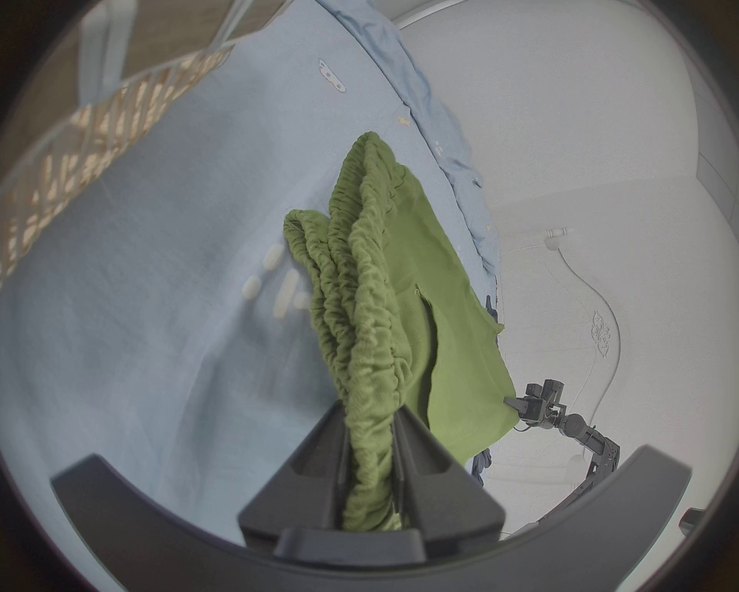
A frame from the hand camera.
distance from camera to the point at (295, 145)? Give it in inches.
Roughly 4.4 inches.

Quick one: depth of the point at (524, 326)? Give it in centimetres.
Close to 87.3 centimetres.

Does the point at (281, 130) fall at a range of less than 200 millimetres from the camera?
yes

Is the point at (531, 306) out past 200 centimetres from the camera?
no

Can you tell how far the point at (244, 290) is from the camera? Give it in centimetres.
Approximately 8.2 centimetres.

